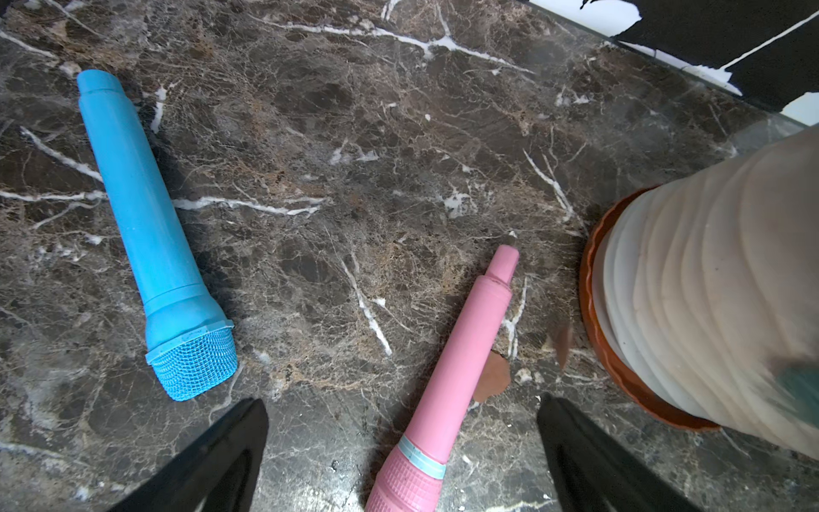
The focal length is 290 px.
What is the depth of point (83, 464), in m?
0.195
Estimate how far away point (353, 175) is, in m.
0.261
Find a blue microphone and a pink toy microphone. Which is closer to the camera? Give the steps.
Blue microphone: at (146, 238), depth ≈ 19.2 cm
Pink toy microphone: at (447, 385), depth ≈ 21.5 cm
Comparison: 19.2 < 21.5
Closer: blue microphone
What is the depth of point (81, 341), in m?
0.205
